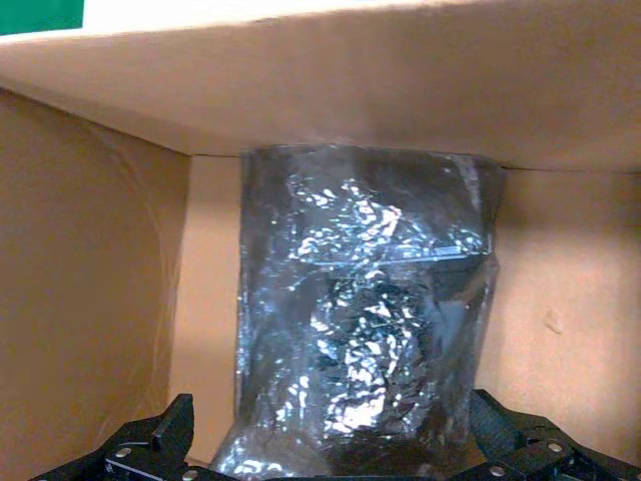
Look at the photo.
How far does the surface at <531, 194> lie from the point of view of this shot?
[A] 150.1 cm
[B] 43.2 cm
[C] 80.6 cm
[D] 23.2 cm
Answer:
D
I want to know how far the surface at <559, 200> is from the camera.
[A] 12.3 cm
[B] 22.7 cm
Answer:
B
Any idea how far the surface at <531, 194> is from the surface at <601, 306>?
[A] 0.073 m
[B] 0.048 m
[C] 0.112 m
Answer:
A
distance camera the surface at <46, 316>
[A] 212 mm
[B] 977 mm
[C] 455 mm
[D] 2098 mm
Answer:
A
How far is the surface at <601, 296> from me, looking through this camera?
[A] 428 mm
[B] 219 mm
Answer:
B
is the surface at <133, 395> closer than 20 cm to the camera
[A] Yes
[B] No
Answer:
B
